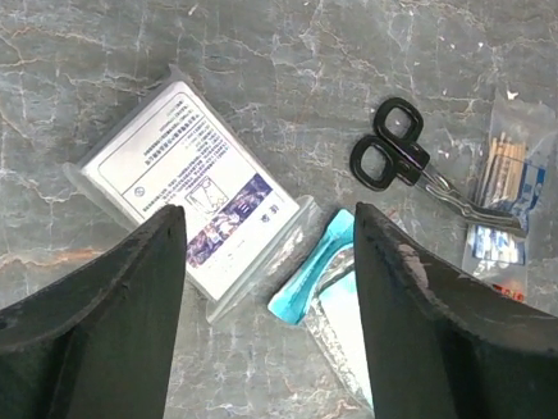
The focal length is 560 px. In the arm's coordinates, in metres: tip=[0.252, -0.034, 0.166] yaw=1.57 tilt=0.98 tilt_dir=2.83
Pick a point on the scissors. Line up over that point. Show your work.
Scissors: pixel (407, 158)
Where the gripper would land: (153, 193)
Gap right in the image ≈ 0.167 m
Gap up in the image ≈ 0.017 m
Image right, in the arm's axes = (cos(yaw), sin(yaw)) = (cos(1.57), sin(1.57)) = (0.001, 1.000)
Image up, in the arm's axes = (-sin(yaw), cos(yaw)) = (-1.000, 0.001)
Move = gap right × image right + gap up × image up = 0.167 × (0.001, 1.000) + 0.017 × (-1.000, 0.001) = (-0.017, 0.167) m
New position = tip + move = (0.252, -0.034) + (-0.017, 0.167) = (0.235, 0.133) m
Distance to move = √((-0.017)² + 0.167²) = 0.168 m
Lined up before moving (within 0.02 m)? 0.168 ≥ 0.02, so no
